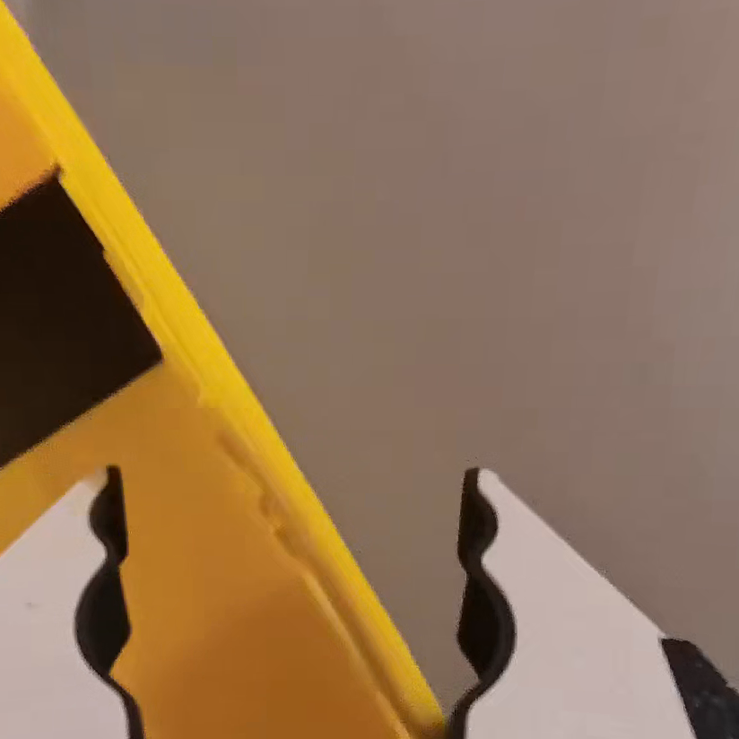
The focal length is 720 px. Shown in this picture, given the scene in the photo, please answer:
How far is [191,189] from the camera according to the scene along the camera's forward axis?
0.847 ft

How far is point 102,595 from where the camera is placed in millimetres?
94

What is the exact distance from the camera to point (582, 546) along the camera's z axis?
0.610 feet

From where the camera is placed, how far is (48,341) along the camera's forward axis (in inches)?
7.12

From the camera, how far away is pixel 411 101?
261 mm

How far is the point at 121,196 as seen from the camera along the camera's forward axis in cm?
13.9

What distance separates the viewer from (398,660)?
11.4 cm
